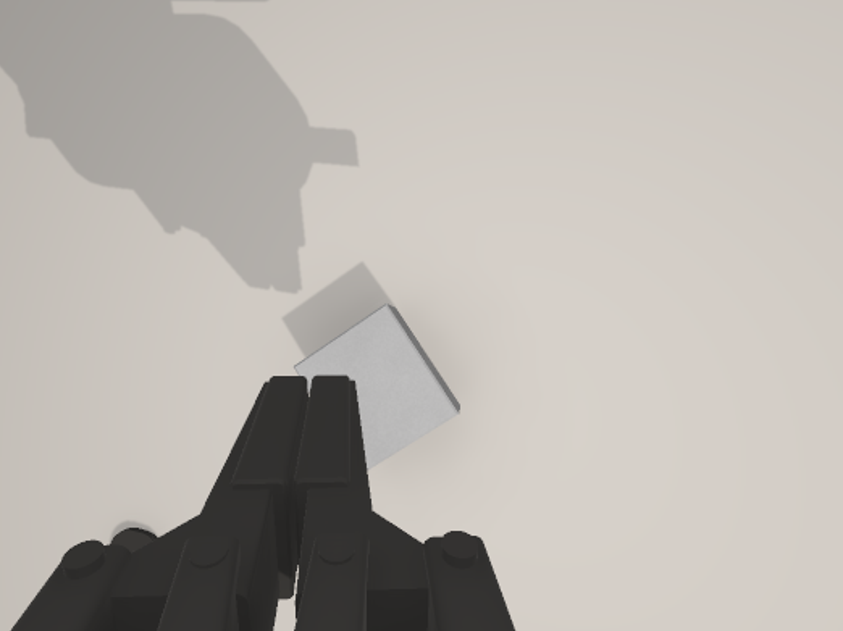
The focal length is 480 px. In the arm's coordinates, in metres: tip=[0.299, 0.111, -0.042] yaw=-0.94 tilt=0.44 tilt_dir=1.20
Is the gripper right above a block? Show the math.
Block: at (386, 381)
Spot straight below the gripper: (353, 400)
Gap right in the image ≈ 0.011 m
Gap up in the image ≈ 0.006 m
Image right, in the arm's axes = (cos(yaw), sin(yaw)) = (cos(-0.94), sin(-0.94)) = (0.590, -0.808)
Image up, in the arm's axes = (-sin(yaw), cos(yaw)) = (0.808, 0.590)
Move = gap right × image right + gap up × image up = 0.011 × (0.590, -0.808) + 0.006 × (0.808, 0.590) = (0.011, -0.005) m
Target = tip + move = (0.299, 0.111) + (0.011, -0.005) = (0.310, 0.106) m
Length of the move = √(0.011² + (-0.005)²) = 0.012 m
Lined up (within 0.02 m)? 0.012 < 0.02, so yes
